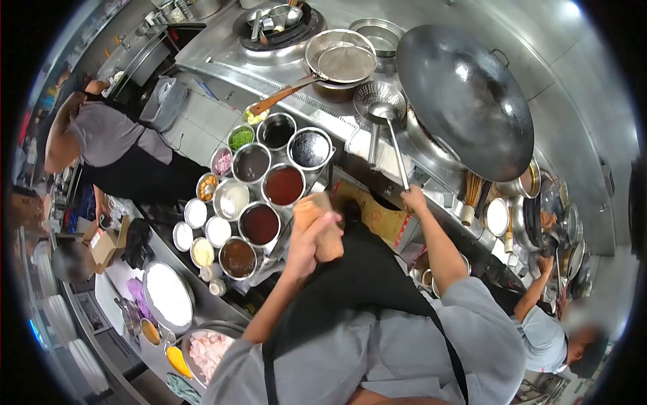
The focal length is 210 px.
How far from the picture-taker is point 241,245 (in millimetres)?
709

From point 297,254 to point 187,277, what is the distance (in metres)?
0.68

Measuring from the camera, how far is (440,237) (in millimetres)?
513

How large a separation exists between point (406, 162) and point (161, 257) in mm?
1096

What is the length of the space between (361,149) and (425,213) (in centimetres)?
37.7

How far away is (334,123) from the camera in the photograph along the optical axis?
0.86 meters

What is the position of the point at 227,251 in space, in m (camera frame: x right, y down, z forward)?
(-0.379, 0.165, 0.703)

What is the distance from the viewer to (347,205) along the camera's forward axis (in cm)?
158.1

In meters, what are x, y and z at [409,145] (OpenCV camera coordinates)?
(0.370, -0.282, 0.872)

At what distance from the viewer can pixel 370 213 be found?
1582 mm

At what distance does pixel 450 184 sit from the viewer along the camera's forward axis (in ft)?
2.84

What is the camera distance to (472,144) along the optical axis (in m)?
0.67

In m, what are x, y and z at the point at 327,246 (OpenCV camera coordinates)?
(-0.002, 0.072, 0.378)

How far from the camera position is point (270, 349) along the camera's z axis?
209 millimetres

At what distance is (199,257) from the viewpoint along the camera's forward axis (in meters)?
0.72

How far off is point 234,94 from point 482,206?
79.13 inches

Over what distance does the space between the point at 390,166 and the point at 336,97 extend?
40.9cm
